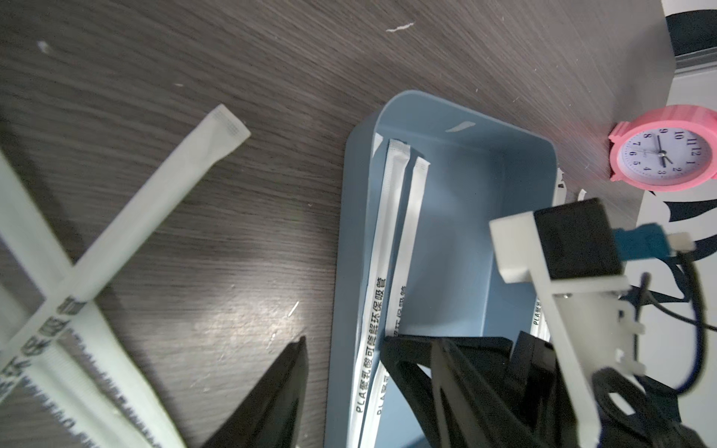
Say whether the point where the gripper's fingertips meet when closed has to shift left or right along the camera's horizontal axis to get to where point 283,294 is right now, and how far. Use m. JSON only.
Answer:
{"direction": "left", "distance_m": 0.045}

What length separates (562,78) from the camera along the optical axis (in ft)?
0.92

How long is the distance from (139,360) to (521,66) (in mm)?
336

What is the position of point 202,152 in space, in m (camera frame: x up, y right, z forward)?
(0.027, -0.071, 0.111)

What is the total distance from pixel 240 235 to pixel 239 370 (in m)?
0.07

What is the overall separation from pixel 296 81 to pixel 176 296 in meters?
0.11

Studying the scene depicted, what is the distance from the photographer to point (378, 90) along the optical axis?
0.16 m

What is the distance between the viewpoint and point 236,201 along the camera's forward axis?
0.12m

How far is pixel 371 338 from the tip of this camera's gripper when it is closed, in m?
0.07

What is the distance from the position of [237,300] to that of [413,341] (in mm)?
104

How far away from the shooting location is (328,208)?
0.15m

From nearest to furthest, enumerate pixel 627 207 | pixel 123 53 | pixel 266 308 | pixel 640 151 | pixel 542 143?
pixel 123 53, pixel 266 308, pixel 542 143, pixel 640 151, pixel 627 207

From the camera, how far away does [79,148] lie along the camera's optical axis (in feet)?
0.30

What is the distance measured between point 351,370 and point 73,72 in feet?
0.54

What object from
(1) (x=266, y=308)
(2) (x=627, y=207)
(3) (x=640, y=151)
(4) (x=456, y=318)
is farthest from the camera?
(2) (x=627, y=207)

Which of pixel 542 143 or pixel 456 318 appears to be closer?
pixel 542 143

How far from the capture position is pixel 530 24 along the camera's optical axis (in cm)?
23.3

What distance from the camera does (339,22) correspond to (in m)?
0.14

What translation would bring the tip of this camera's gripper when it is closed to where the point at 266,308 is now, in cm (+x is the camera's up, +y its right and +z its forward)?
(0.3, -5.3, 4.2)

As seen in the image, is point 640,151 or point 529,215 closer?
point 529,215

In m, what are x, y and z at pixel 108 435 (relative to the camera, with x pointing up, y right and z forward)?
(-0.088, -0.110, 0.108)

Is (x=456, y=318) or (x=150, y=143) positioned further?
(x=456, y=318)

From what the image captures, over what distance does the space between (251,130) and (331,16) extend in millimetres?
73

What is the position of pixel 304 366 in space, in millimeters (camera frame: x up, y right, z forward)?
(-50, -21, 90)

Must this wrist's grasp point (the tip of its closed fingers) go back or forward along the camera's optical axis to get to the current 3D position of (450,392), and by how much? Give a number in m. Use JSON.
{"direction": "back", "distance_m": 0.023}

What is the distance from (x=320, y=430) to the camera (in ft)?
0.55

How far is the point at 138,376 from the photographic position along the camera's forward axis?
10.9 cm
